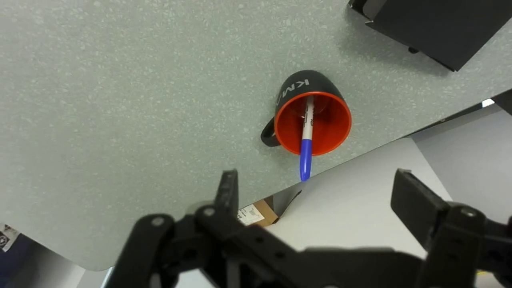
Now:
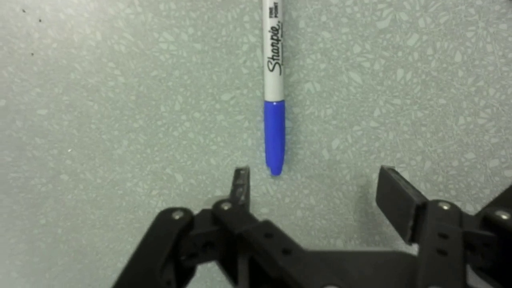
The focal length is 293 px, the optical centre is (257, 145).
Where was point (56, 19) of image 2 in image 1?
out of view
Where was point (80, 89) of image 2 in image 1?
out of view
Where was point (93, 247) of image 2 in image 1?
[124, 62]
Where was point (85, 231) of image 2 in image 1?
[117, 48]
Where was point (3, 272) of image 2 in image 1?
[54, 101]
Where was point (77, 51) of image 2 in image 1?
out of view
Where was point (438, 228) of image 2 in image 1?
on the gripper
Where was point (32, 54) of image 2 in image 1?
out of view
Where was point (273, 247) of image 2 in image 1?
on the gripper
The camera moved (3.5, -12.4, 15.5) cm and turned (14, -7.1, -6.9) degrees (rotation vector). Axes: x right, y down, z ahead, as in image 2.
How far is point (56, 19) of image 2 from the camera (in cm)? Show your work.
Match in image 1: out of view, so can't triangulate
Depth by eye ~ 19.7 cm
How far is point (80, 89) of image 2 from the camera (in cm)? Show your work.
Match in image 1: out of view, so can't triangulate
Depth by eye ~ 21.4 cm
